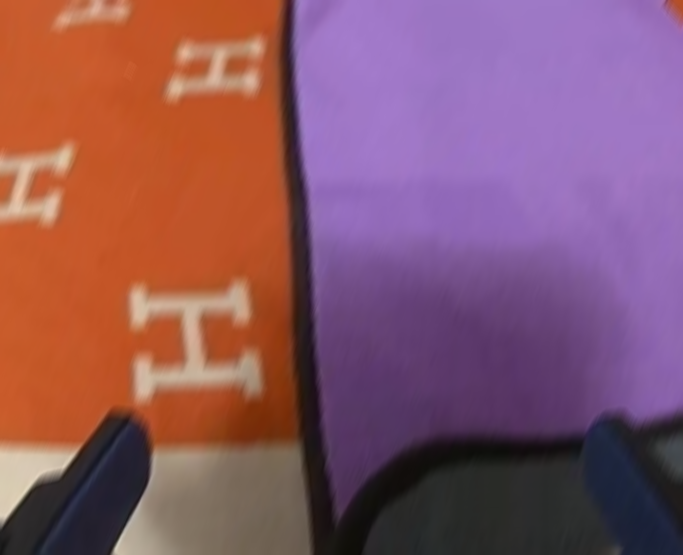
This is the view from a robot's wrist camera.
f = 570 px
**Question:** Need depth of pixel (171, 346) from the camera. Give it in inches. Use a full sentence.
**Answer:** Pixel (171, 346) lies at roughly 7.7in from the camera.

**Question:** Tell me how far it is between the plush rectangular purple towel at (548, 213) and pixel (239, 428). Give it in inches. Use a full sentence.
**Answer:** The estimated distance from pixel (239, 428) to the plush rectangular purple towel at (548, 213) is 6.0in.

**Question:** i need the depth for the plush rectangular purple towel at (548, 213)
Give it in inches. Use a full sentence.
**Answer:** From the viewpoint of this photo, the plush rectangular purple towel at (548, 213) is 9.1in away.

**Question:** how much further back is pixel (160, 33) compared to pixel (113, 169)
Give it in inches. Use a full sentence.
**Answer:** From the viewpoint, pixel (160, 33) is farther than pixel (113, 169) by approximately 2.0in.

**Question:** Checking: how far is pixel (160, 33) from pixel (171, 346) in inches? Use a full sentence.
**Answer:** Pixel (160, 33) and pixel (171, 346) sit about 7.4in from each other.

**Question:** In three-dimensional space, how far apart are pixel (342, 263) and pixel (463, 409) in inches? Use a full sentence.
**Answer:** The direct distance between pixel (342, 263) and pixel (463, 409) works out to 2.7in.

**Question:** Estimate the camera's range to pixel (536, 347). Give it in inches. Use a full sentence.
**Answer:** Pixel (536, 347) is at a depth of 7.9in.

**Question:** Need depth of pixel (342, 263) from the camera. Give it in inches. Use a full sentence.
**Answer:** The camera depth at pixel (342, 263) is 8.4in.

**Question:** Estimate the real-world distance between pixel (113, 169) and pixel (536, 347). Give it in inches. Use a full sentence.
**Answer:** Pixel (536, 347) lies at a distance from pixel (113, 169) of about 7.5in.

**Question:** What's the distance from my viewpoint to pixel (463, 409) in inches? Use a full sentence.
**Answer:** The distance between the lens and pixel (463, 409) is 7.4in.

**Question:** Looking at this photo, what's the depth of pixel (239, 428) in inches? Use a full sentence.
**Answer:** Relative to the camera, pixel (239, 428) sits at a depth of 7.2in.

